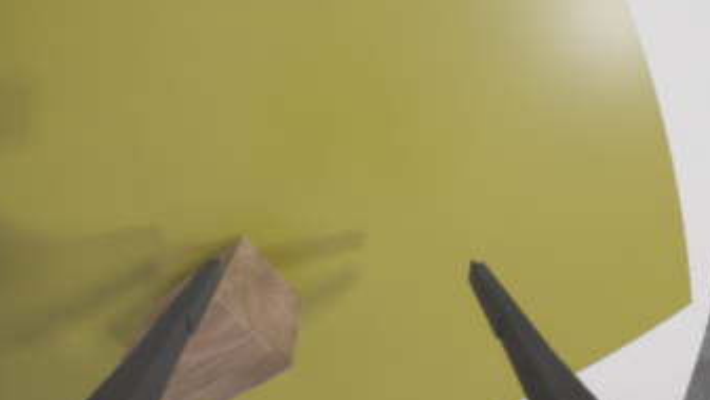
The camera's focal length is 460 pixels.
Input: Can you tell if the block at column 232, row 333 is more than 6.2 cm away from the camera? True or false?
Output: true
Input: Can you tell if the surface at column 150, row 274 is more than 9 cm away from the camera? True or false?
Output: true
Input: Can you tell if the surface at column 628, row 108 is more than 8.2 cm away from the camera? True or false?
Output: true
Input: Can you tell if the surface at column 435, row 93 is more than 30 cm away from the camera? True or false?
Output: false
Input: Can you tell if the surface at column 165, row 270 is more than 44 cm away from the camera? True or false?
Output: false
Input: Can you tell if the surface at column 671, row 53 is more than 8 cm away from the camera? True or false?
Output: true
